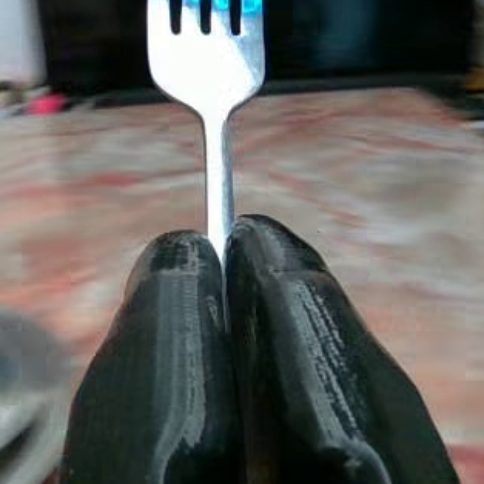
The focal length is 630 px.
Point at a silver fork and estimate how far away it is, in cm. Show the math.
Position in the image: (211, 73)
Endpoints: (148, 59), (264, 59)
Apparent span = 264 - 148 = 116 px
Real span ≈ 2.3 cm
Distance from the camera = focal length · real span / apparent span = 630 · 2.3 / 116 = 12.5 cm
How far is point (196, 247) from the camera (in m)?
0.091
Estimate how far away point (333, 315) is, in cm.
6.8
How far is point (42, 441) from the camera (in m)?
0.243
